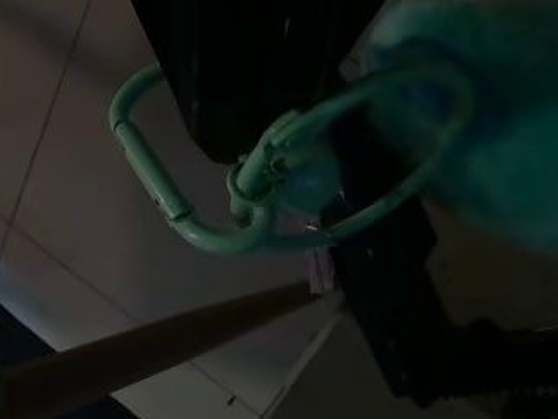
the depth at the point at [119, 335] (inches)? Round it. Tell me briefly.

Measured from the camera, the point at [119, 335] is 25 inches away.

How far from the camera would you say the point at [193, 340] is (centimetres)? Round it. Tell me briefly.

From where the picture was taken, the point at [193, 340] is about 69 centimetres away.

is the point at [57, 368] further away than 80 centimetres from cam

no

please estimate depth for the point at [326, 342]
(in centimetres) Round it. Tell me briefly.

The estimated depth of the point at [326, 342] from the camera is 89 centimetres.

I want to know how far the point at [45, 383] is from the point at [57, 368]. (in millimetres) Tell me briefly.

The point at [45, 383] and the point at [57, 368] sit about 22 millimetres from each other.

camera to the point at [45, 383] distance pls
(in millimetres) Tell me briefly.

From the lens, the point at [45, 383] is about 520 millimetres away.

